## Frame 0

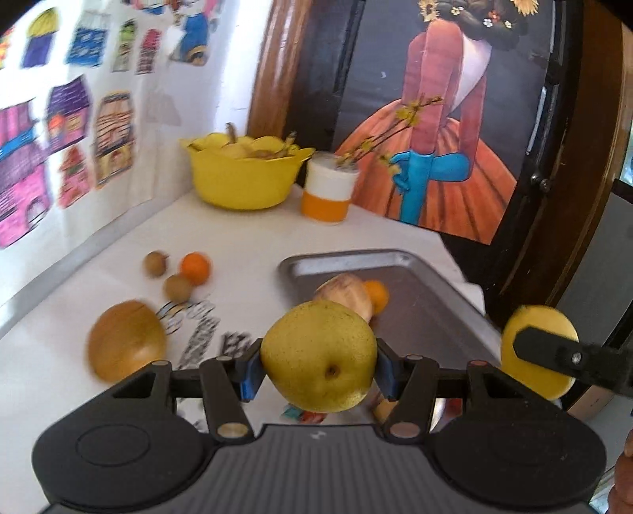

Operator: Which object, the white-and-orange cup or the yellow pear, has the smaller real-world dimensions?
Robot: yellow pear
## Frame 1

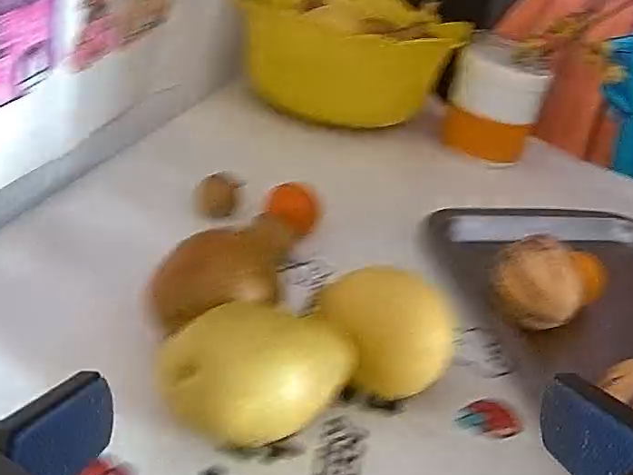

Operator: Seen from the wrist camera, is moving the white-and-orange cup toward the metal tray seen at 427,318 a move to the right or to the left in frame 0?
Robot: right
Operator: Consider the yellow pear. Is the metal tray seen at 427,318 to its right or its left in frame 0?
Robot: right
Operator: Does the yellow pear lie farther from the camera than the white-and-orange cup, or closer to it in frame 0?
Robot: closer
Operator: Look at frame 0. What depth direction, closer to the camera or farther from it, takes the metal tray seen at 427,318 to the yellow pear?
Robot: closer
